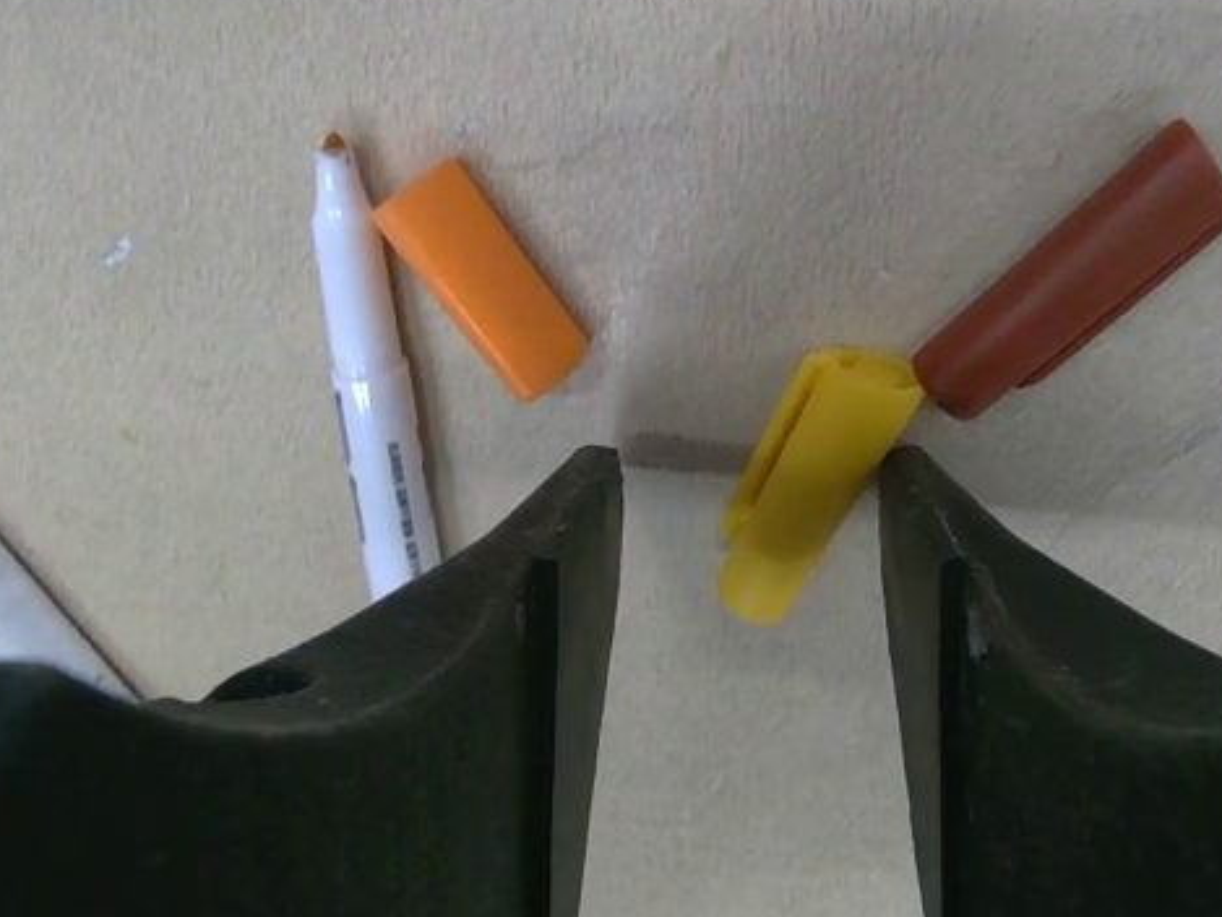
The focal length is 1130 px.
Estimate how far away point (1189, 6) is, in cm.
12.1
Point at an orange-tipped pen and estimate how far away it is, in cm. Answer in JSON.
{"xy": [368, 376], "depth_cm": 14.7}
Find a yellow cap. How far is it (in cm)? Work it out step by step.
Pixel: (816, 472)
Endpoints: (756, 446), (851, 506)
Size in the image = √((851 − 756)² + (506 − 446)²) = 112 px
True size ≈ 1.5 cm
Distance = focal length × true size ÷ size in the image = 1130 × 1.5 ÷ 112 = 15.1 cm
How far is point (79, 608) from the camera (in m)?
0.182
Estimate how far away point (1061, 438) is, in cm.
14.6
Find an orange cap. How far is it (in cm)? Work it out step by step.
Pixel: (480, 274)
Endpoints: (411, 180), (559, 385)
Size in the image = √((559 − 411)² + (385 − 180)²) = 253 px
True size ≈ 3.1 cm
Distance = focal length × true size ÷ size in the image = 1130 × 3.1 ÷ 253 = 13.8 cm
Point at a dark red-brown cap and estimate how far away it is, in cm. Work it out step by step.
Pixel: (1077, 264)
Endpoints: (933, 403), (1216, 160)
Size in the image = √((1216 − 933)² + (403 − 160)²) = 373 px
True size ≈ 4.2 cm
Distance = focal length × true size ÷ size in the image = 1130 × 4.2 ÷ 373 = 12.7 cm
